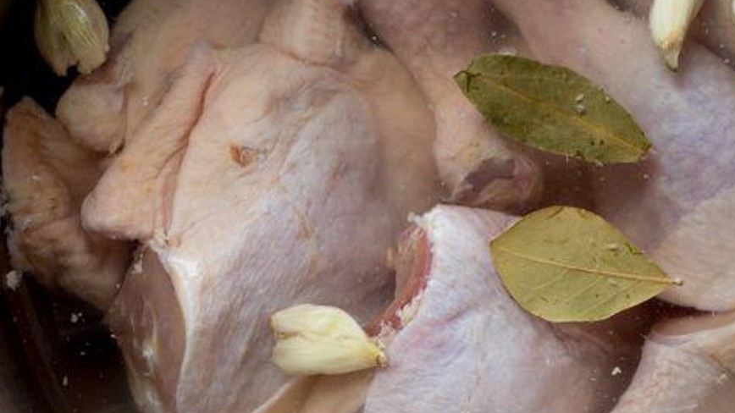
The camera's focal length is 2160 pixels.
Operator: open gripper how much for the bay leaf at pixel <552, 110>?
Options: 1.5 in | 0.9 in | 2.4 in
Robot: 0.9 in
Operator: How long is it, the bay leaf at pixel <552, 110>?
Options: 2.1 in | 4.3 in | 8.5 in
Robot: 2.1 in
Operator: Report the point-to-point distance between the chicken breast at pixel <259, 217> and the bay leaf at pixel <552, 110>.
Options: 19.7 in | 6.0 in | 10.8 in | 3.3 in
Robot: 3.3 in
